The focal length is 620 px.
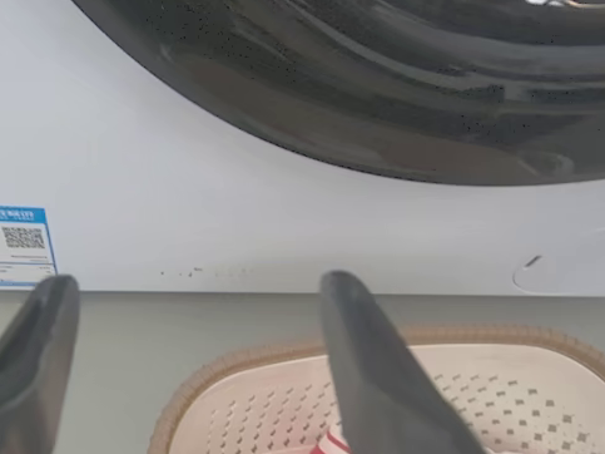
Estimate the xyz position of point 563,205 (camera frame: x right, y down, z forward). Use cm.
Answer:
(18.1, -1.5, 46.2)

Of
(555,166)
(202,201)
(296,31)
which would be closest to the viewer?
(296,31)

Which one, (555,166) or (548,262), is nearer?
(555,166)

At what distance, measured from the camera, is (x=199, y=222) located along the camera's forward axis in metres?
0.424

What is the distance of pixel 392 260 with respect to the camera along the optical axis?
50.0 centimetres

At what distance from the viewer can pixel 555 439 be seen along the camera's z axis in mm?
437

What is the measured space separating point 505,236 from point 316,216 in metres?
0.153

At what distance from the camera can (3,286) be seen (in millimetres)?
473

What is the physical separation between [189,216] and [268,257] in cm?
8.4

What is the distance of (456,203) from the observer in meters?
0.443

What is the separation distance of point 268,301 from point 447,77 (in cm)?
29.4

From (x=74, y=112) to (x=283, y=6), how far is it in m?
0.135

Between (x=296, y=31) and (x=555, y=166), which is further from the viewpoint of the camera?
(x=555, y=166)

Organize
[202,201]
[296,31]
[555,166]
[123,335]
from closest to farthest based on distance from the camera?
[296,31] → [555,166] → [202,201] → [123,335]

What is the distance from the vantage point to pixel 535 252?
0.516 meters

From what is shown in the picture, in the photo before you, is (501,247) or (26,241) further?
(501,247)

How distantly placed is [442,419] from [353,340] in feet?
0.059

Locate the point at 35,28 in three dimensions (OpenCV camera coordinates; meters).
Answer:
(-0.125, -0.094, 0.277)

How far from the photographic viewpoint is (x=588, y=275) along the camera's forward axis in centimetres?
56.1

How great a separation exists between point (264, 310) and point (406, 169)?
244mm

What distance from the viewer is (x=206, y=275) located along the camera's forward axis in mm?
489

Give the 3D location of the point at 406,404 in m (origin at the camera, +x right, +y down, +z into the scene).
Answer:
(0.013, 0.022, 0.077)

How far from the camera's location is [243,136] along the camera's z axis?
14.01 inches
